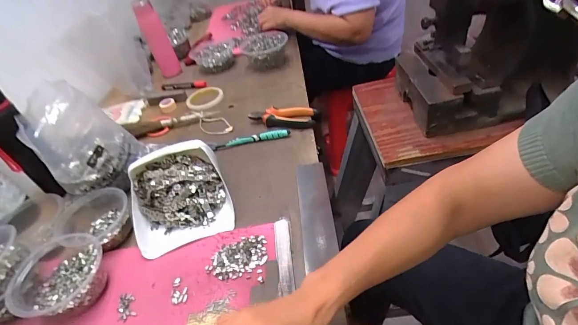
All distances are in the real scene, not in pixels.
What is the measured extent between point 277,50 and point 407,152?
516mm

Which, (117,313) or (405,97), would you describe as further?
(405,97)

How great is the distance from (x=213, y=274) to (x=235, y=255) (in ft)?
0.126

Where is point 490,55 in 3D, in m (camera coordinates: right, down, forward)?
(0.380, -0.201, 0.615)

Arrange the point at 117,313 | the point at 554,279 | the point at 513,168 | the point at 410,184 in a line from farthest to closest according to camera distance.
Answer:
the point at 410,184 → the point at 117,313 → the point at 513,168 → the point at 554,279

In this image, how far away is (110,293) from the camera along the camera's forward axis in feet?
1.508

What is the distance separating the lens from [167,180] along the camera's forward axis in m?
0.542

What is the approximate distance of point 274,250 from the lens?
46.3cm

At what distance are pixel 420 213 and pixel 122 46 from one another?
2.872ft

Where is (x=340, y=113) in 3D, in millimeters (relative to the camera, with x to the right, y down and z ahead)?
(231, -219, 1454)

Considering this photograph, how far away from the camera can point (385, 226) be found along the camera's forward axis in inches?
15.01

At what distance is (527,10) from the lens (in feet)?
1.731

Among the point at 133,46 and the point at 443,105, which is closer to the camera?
the point at 443,105

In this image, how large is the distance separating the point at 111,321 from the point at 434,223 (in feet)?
1.399

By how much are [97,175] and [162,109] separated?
0.338 meters

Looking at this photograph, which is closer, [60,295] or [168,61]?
[60,295]

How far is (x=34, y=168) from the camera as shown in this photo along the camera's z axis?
0.615 meters

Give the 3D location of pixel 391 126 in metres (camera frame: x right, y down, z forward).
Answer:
(0.214, -0.075, 0.686)

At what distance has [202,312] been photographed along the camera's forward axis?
414 mm

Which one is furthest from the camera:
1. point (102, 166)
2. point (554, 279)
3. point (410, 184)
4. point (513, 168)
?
point (410, 184)

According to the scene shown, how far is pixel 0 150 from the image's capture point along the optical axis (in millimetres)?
575

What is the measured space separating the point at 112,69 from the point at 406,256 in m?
0.887

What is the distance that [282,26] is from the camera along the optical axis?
1.191 metres
